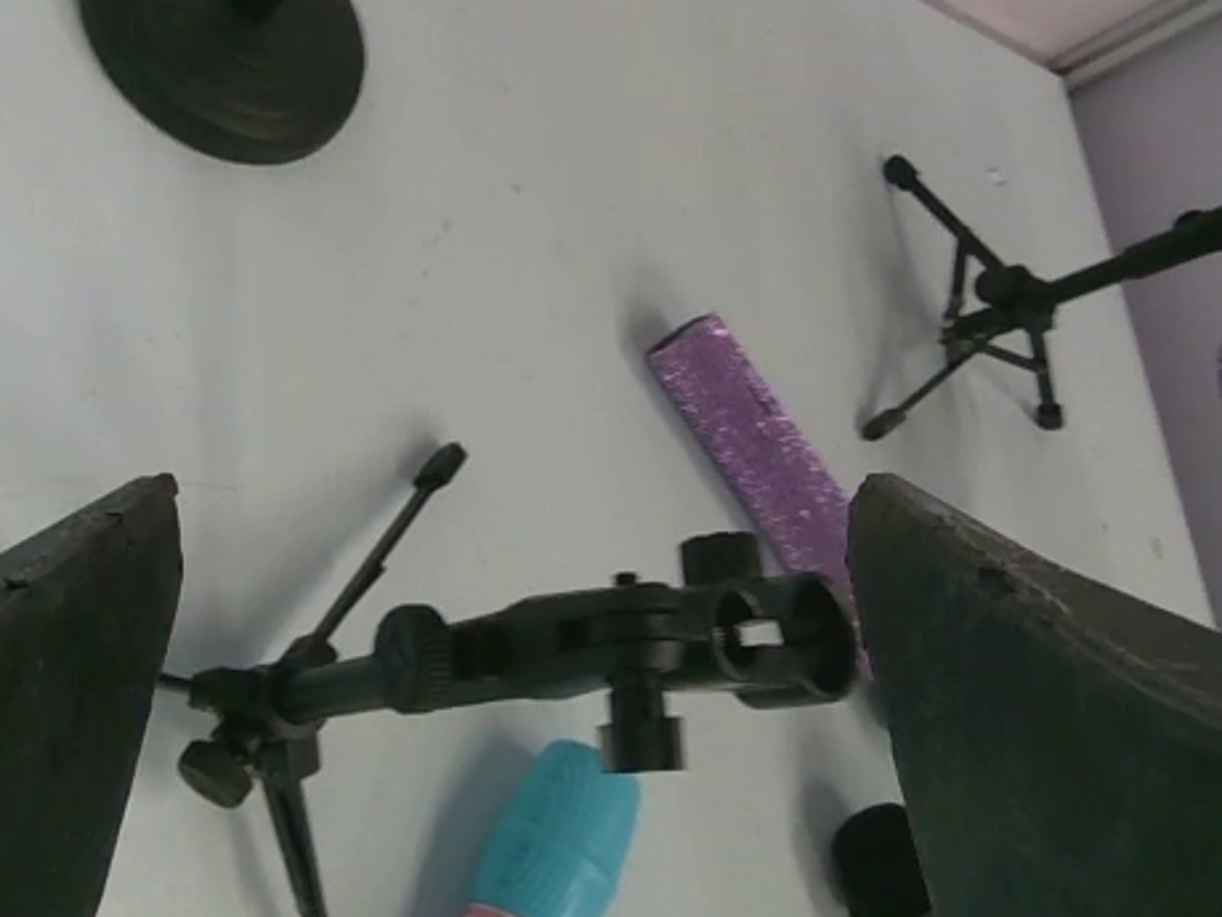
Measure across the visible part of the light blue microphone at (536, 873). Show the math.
Physical size ≈ 4.2 cm
Edges: (484, 854), (608, 901)
Apparent size = √((608 - 484)² + (901 - 854)²) = 133 px
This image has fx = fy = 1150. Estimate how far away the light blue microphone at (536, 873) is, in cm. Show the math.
Depth = focal length × physical size / apparent size = 1150 × 4.2 / 133 = 36.3 cm
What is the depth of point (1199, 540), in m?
0.85
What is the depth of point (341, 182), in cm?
44.5
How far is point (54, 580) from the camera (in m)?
0.11
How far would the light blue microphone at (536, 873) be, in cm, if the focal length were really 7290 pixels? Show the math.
Depth = focal length × physical size / apparent size = 7290 × 4.2 / 133 = 230.2 cm
